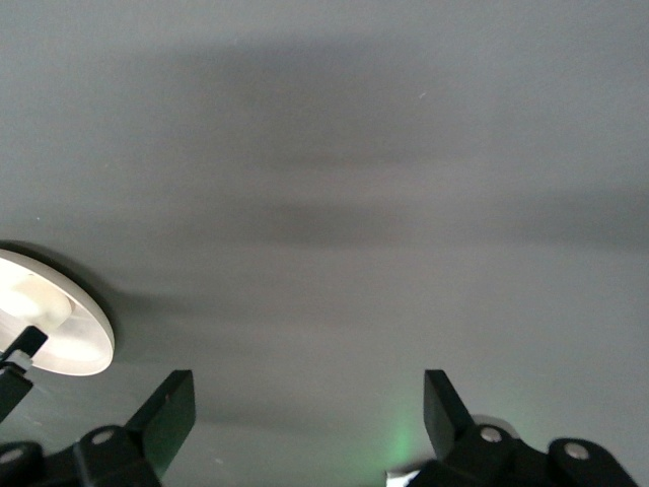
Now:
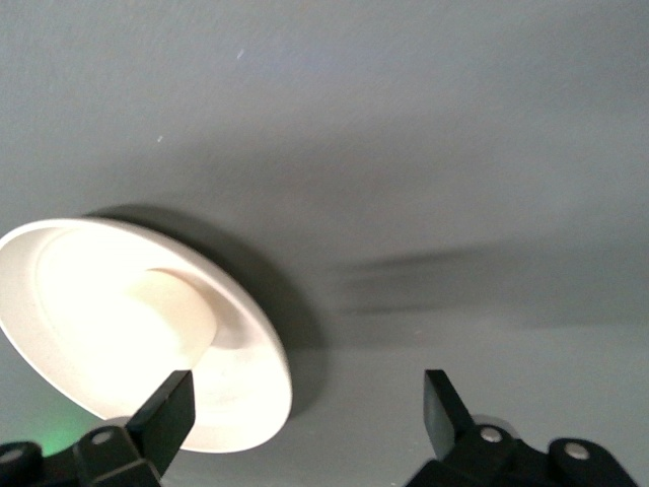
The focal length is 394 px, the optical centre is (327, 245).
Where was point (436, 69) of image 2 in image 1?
[162, 224]
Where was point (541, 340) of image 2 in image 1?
[237, 335]
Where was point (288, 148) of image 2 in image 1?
[104, 237]
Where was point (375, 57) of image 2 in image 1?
[136, 215]
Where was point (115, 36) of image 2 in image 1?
[13, 177]
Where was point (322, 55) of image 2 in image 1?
[113, 209]
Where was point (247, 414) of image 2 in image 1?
[95, 355]
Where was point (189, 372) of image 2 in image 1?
on the gripper
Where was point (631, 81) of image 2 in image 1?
[235, 245]
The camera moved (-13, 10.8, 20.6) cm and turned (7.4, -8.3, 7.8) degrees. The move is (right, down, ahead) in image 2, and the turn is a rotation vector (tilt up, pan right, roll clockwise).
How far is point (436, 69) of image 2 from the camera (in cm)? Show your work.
Same point in image 1: (162, 224)
Lens distortion: small
With the camera's turn undone = (162, 224) rotated by (-7.4, 8.3, -7.8) degrees = (227, 293)
Disparity in y = 293 - 69 = 224 px
Pixels from centre = 293 - 245 = 48 px
Depth = (focal length × move down - pixels from centre × move ahead) / disparity = (394 × 10.8 - 48 × 20.6) / 224 = (4255.2 - 988.8) / 224 = 3266.4 / 224 = 14.6 cm
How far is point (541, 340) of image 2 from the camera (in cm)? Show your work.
Same point in image 1: (237, 335)
Lens distortion: small
With the camera's turn undone = (237, 335) rotated by (-7.4, 8.3, -7.8) degrees = (310, 396)
Disparity in x = 310 - 541 = -231 px
Pixels from centre = 310 - 327 = -17 px
Depth = (focal length × move right - pixels from centre × move ahead) / disparity = (394 × (-13) - (-17) × 20.6) / (-231) = (-5122 - (-350.2)) / (-231) = -4771.8 / (-231) = 20.7 cm
